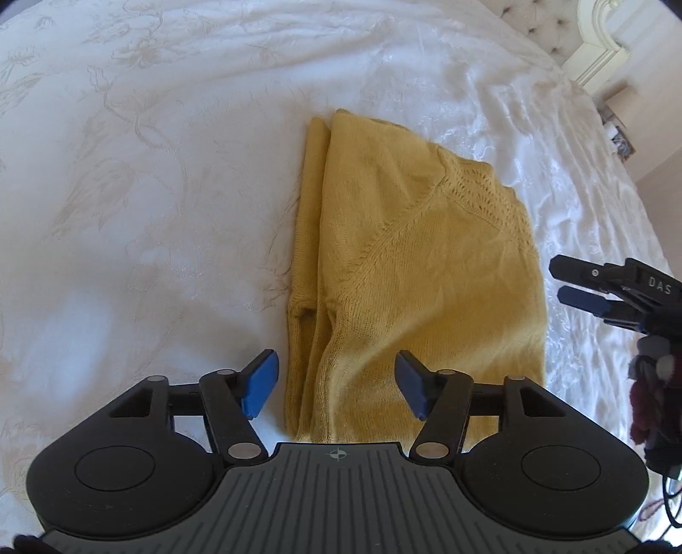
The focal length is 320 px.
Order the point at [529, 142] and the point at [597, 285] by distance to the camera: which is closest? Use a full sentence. Between the point at [529, 142] and the point at [597, 285], the one more in the foreground is the point at [597, 285].
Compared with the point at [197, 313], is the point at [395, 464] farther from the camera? No.
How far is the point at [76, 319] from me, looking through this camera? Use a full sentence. From where the picture was taken, the point at [76, 319] is about 12 cm away.
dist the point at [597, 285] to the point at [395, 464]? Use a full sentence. The 3D distance between the point at [597, 285] and the point at [395, 464] comes to 19 cm.
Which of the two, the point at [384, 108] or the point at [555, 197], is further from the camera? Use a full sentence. Looking at the point at [384, 108] and the point at [555, 197], the one further back is the point at [555, 197].
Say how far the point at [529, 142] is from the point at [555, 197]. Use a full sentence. The 3D distance between the point at [529, 142] and the point at [555, 197] comes to 10 cm.
